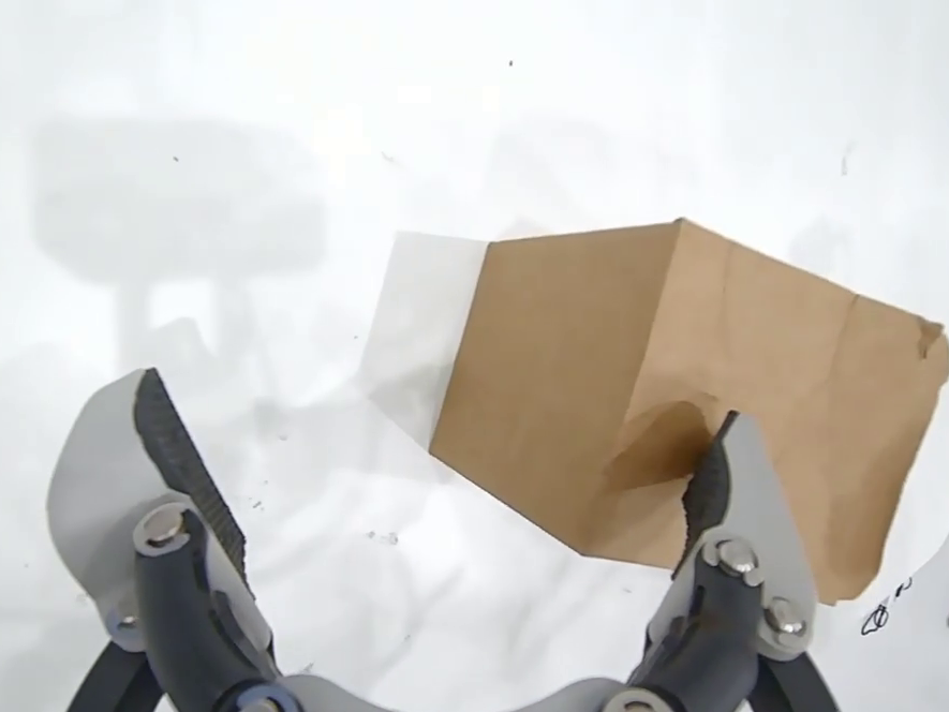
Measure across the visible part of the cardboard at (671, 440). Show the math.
True span ≈ 7.9 cm
Edges: (628, 561), (741, 246)
Span in the image = √((741 - 628)² + (561 - 246)²) = 335 px
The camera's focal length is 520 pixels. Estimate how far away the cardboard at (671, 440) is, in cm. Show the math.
Distance from the camera = focal length × true span / span in the image = 520 × 7.9 / 335 = 12.3 cm
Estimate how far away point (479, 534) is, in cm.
20.2
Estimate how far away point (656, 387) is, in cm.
11.6
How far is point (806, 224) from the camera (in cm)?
27.0
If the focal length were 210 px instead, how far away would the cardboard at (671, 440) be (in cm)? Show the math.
Distance from the camera = focal length × true span / span in the image = 210 × 7.9 / 335 = 5.0 cm
